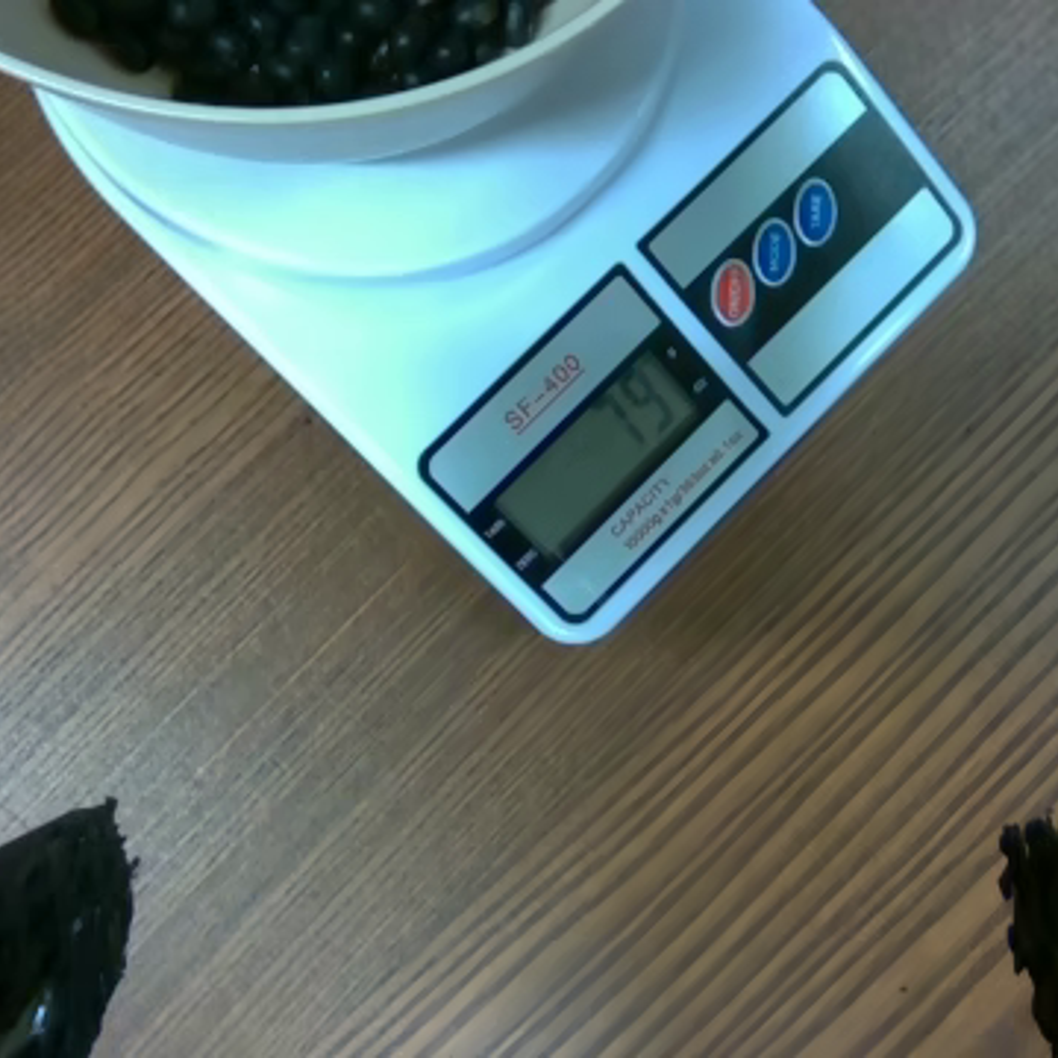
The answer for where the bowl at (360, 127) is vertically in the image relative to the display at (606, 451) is up.
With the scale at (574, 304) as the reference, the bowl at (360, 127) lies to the left in the picture.
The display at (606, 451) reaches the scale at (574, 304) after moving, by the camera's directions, 0.8 centimeters to the left, 3.4 centimeters up and 0.6 centimeters back.
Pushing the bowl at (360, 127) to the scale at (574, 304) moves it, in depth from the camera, farther
